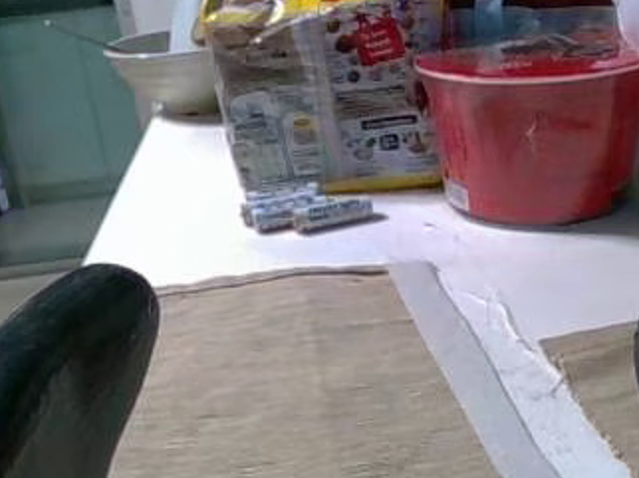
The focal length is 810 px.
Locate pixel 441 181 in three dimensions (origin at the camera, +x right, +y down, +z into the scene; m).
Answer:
(0.076, -0.035, 0.500)

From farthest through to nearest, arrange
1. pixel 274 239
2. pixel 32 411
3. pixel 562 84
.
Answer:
1. pixel 274 239
2. pixel 562 84
3. pixel 32 411

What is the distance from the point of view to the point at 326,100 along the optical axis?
488 mm

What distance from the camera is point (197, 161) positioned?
2.014ft

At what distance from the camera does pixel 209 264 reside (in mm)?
435

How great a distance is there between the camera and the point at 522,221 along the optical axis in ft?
1.397

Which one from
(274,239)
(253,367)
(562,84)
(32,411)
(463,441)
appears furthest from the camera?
(274,239)

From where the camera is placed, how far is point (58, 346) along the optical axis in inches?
3.06

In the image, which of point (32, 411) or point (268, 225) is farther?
point (268, 225)

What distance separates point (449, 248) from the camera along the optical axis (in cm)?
42.1

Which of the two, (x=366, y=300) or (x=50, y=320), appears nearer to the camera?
(x=50, y=320)

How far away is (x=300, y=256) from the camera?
1.416ft

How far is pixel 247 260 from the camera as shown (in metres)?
0.435

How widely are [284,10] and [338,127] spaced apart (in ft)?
0.248

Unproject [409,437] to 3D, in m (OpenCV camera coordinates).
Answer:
(0.031, 0.068, 0.275)

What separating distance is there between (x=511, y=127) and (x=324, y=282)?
0.120 m

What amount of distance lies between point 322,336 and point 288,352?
0.018 m

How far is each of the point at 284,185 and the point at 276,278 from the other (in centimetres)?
12.8

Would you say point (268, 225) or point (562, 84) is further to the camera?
point (268, 225)

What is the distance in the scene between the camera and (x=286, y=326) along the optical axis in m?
0.356

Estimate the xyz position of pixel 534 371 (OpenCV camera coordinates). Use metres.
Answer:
(0.082, 0.051, 0.306)

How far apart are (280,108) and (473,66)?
0.428 ft

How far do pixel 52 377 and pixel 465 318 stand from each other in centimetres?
29.2
